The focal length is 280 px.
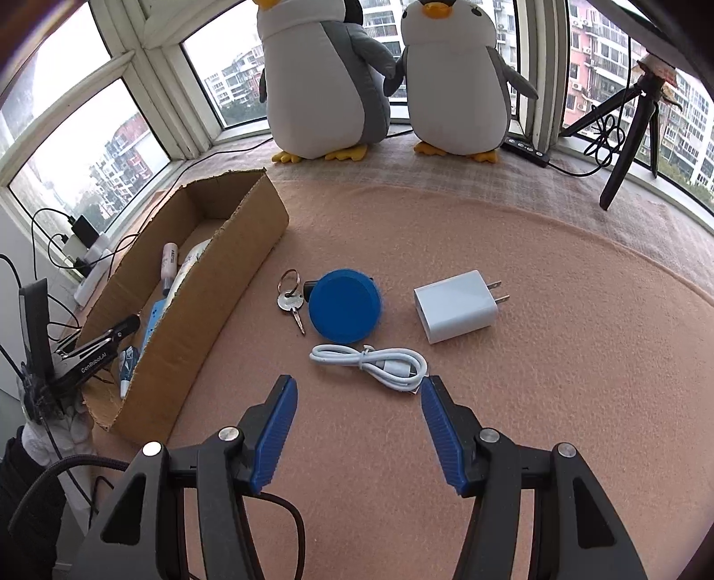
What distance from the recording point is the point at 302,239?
25.4 cm

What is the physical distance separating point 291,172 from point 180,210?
15.9 cm

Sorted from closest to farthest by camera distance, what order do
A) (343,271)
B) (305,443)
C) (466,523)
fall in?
1. (466,523)
2. (305,443)
3. (343,271)

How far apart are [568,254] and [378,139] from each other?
265 millimetres

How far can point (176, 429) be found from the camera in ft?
0.587

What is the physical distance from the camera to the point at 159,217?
10.27 inches

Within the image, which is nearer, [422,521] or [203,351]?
[422,521]

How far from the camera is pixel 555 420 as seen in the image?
0.428 feet

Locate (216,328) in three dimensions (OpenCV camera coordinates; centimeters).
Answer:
(-11.9, 1.6, 21.0)

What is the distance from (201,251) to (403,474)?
261 millimetres

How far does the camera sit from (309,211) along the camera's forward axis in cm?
27.5

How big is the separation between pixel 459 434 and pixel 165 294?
11.97 inches

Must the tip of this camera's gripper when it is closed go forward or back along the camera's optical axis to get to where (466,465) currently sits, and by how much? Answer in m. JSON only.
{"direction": "back", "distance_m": 0.065}

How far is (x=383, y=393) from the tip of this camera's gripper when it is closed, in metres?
0.044

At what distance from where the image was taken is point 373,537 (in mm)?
121

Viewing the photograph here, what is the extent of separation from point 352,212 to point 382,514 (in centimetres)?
25.3

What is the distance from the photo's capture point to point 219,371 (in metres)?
0.199

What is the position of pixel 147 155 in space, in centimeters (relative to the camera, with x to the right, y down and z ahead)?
(-51.6, -37.6, 44.3)

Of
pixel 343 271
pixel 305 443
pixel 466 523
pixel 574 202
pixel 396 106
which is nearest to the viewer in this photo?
pixel 466 523

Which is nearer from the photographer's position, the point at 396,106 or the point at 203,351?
the point at 203,351

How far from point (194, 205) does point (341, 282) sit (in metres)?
0.266

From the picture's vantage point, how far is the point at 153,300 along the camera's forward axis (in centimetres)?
26.6

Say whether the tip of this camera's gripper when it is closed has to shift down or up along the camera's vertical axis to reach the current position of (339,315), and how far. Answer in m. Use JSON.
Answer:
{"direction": "up", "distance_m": 0.033}

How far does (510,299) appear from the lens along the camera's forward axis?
179mm

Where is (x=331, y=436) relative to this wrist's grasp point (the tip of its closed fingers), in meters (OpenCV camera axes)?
(-0.018, 0.043, 0.030)

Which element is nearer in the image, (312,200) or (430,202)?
(430,202)

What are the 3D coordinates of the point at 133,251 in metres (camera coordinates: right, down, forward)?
(-0.267, -0.070, 0.241)
